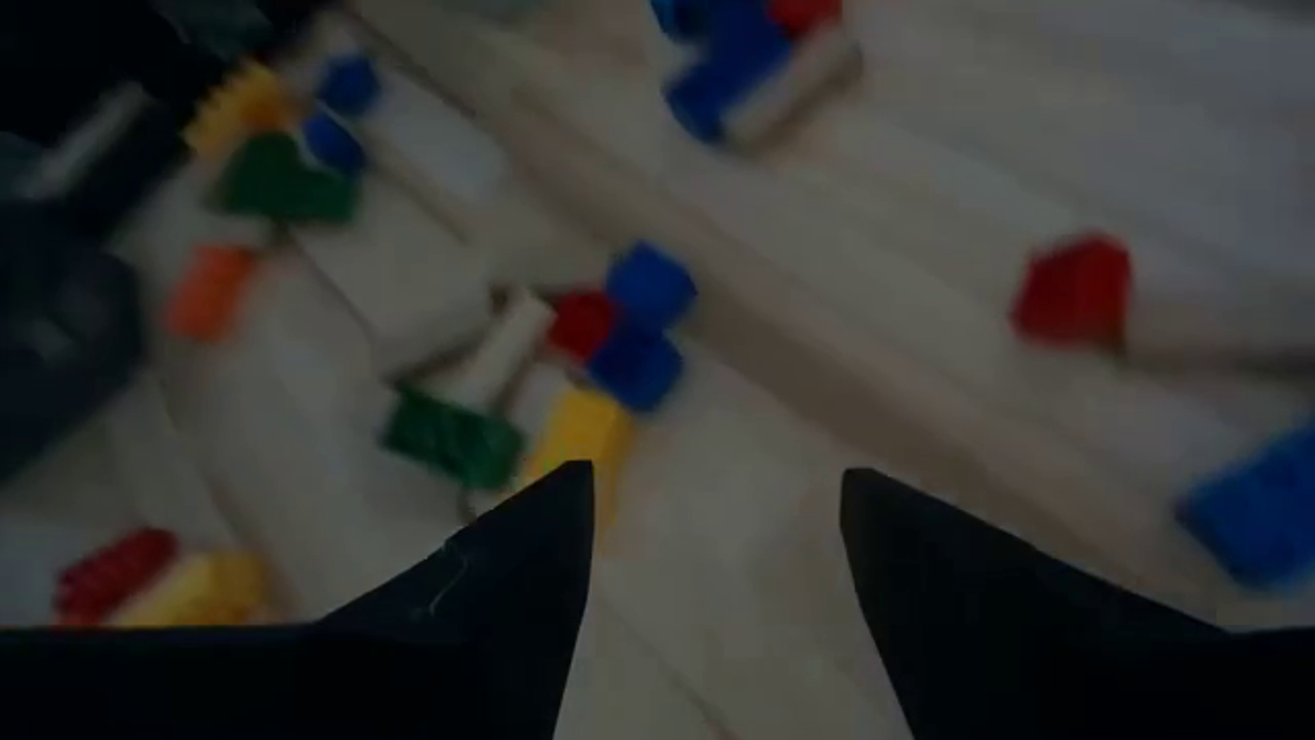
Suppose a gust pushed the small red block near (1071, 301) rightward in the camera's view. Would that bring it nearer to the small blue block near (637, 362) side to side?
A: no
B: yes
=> A
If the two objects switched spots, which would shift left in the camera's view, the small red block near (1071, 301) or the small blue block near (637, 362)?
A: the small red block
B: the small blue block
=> A
